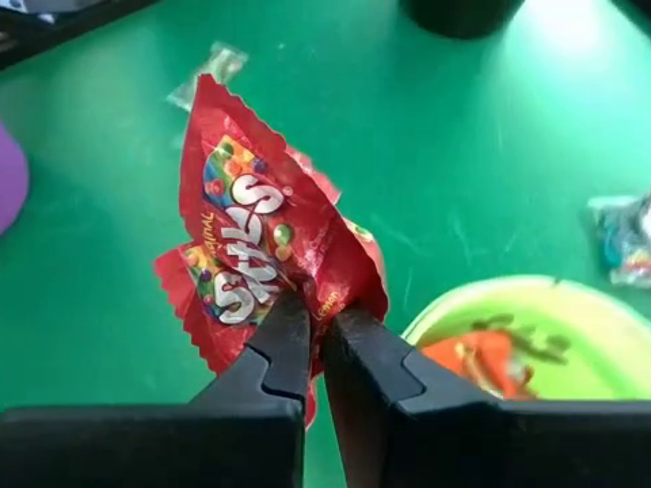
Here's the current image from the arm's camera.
The range from the camera to the spot at pixel (129, 220) is 342 mm.
The range from the camera to the spot at pixel (8, 292) is 319 mm.
The range from the camera to the spot at pixel (61, 283) is 323 mm.
